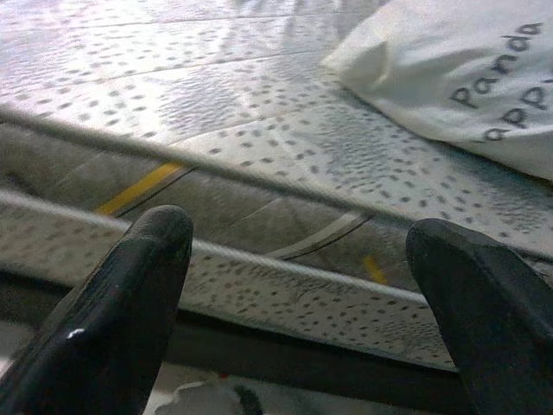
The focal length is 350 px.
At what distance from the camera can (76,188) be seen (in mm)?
272

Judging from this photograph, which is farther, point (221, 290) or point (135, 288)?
point (221, 290)

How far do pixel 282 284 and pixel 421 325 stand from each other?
142 millimetres

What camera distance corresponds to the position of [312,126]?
32.5 centimetres

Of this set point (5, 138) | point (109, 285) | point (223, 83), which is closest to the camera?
point (109, 285)

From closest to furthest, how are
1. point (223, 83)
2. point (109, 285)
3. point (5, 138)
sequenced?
point (109, 285), point (5, 138), point (223, 83)

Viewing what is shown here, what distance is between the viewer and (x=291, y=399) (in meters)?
0.548

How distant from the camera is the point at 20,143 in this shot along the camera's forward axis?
26.1 centimetres

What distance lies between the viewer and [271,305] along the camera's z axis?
14.02 inches

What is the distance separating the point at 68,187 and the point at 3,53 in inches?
5.61

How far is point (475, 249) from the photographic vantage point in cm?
7.4

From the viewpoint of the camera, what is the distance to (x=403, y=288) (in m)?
0.301

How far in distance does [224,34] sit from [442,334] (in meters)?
0.418

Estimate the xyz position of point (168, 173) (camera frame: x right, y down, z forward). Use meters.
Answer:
(-0.086, -0.028, 0.267)

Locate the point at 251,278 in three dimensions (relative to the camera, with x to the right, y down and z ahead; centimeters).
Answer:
(-2.6, 6.1, 31.7)

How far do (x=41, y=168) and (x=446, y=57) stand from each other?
0.338m

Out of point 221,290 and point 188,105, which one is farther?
point 221,290

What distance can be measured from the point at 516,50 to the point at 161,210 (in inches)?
12.25

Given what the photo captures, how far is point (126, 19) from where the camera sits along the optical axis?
0.390 m

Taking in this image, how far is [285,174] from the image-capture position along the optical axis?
278mm

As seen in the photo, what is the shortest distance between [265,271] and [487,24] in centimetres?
27.8

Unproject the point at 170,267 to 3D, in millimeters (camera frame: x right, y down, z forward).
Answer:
(-25, 13, 81)

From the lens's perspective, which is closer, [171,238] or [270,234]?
[171,238]
